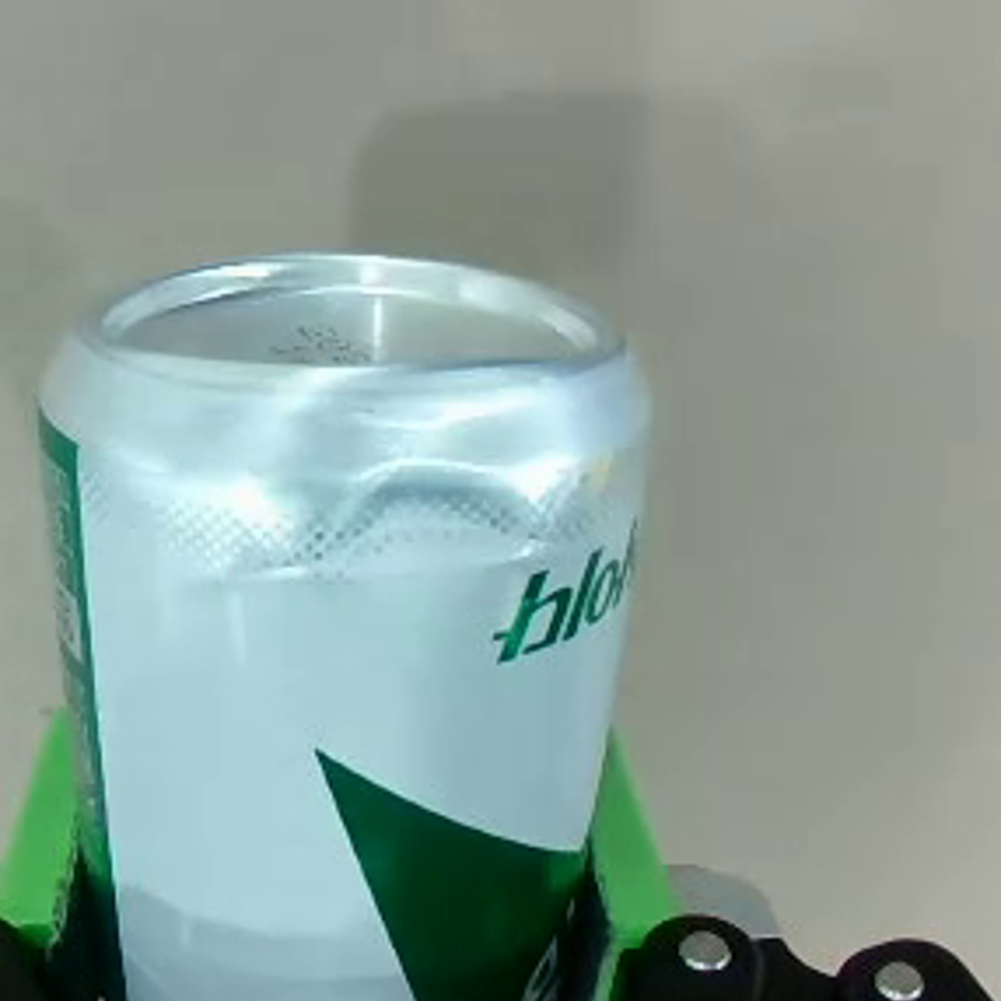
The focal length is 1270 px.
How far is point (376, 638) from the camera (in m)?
0.095
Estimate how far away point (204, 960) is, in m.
0.108
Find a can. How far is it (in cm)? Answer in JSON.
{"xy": [344, 481], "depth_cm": 9.1}
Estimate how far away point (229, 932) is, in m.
0.105
